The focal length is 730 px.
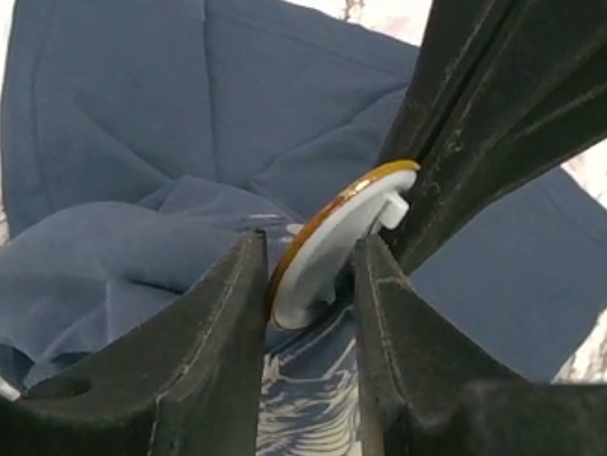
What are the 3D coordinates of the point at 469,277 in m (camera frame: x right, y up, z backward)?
(0.095, -0.028, -0.416)

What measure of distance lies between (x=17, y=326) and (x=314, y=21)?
259mm

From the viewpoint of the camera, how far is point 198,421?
0.216 ft

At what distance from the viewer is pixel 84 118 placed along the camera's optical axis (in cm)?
37.7

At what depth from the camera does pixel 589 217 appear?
0.450 meters

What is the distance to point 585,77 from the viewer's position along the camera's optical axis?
0.143 metres

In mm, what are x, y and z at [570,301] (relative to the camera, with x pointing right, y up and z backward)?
(159, -44, -432)

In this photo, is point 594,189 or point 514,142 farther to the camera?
point 594,189

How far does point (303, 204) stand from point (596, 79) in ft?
0.870

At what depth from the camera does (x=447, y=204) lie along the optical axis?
0.144m

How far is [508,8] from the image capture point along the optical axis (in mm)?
126

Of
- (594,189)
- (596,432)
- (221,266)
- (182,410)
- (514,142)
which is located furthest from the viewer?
(594,189)

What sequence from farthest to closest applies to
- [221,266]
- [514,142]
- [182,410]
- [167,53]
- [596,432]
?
1. [167,53]
2. [514,142]
3. [221,266]
4. [182,410]
5. [596,432]

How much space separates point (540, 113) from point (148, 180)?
26.7cm

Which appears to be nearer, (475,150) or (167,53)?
(475,150)

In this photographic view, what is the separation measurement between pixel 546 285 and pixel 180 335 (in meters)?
0.371

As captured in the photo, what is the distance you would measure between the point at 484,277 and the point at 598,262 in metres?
0.082

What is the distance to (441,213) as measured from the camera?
5.76 inches

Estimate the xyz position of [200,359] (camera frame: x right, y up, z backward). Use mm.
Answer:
(-12, -15, -87)

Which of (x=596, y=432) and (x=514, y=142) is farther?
(x=514, y=142)

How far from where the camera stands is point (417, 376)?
0.080 meters

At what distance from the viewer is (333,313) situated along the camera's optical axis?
0.499 feet

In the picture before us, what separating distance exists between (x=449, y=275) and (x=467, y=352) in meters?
0.330
